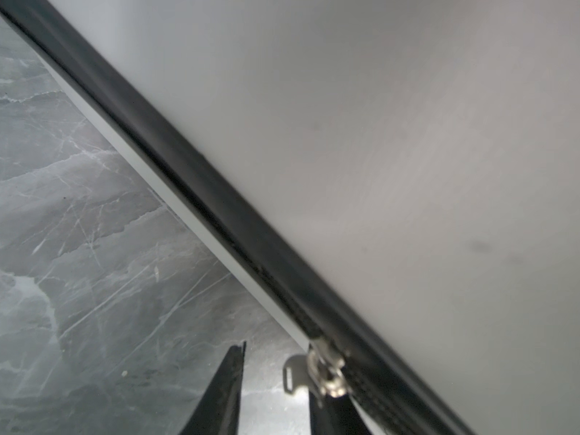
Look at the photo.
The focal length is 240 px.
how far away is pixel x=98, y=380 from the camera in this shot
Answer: 14.4 cm
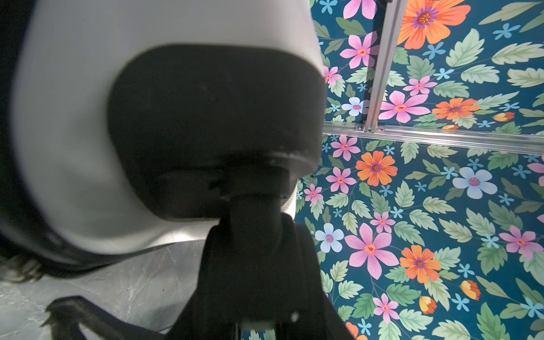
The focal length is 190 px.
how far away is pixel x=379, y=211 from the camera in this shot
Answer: 57.9 cm
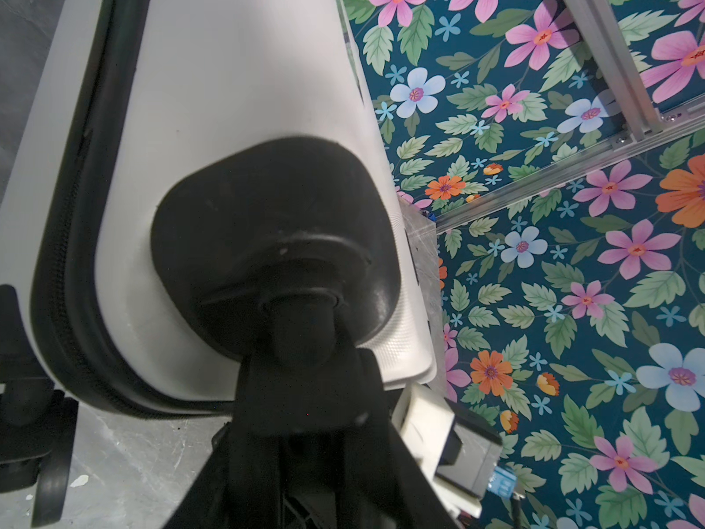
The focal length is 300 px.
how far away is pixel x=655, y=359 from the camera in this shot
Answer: 52.7 cm
